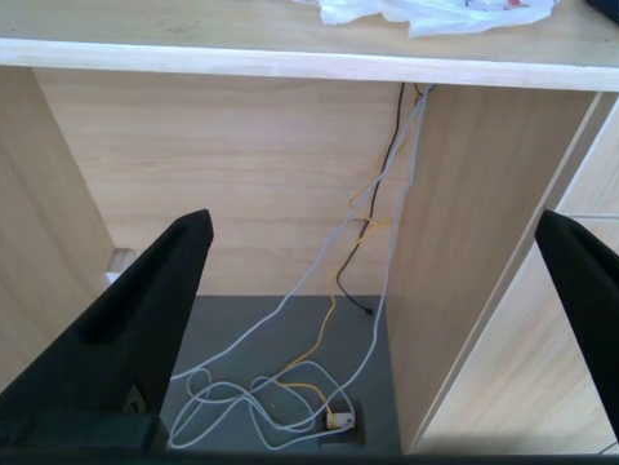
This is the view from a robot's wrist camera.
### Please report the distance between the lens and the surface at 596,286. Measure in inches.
3.7 in

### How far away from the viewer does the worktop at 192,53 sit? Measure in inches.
11.2 in

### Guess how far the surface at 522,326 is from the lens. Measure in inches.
20.9 in

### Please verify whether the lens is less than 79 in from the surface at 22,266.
yes

